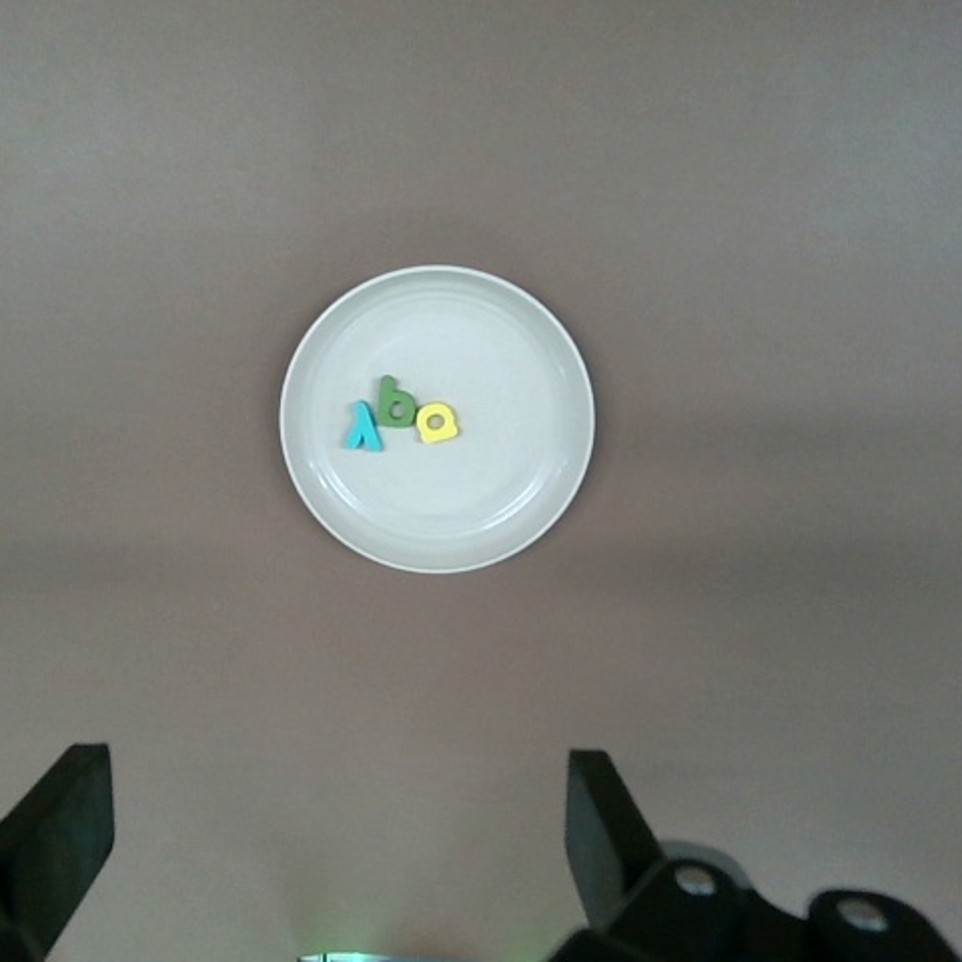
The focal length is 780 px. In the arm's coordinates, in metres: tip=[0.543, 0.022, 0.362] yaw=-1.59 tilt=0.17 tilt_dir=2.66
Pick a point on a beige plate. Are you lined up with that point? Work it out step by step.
Beige plate: at (494, 500)
Going straight down, the gripper lands at: (416, 430)
Offset right in the image ≈ 0.052 m
Offset up in the image ≈ -0.047 m
Image right, in the arm's axes = (cos(yaw), sin(yaw)) = (cos(-1.59), sin(-1.59)) = (-0.019, -1.000)
Image up, in the arm's axes = (-sin(yaw), cos(yaw)) = (1.000, -0.019)
Move = offset right × image right + offset up × image up = 0.052 × (-0.019, -1.000) + (-0.047) × (1.000, -0.019) = (-0.048, -0.051) m
Target = tip + move = (0.543, 0.022) + (-0.048, -0.051) = (0.495, -0.029) m
Length of the move = √((-0.048)² + (-0.051)²) = 0.070 m
Lined up (within 0.02 m)? 0.070 ≥ 0.02, so no
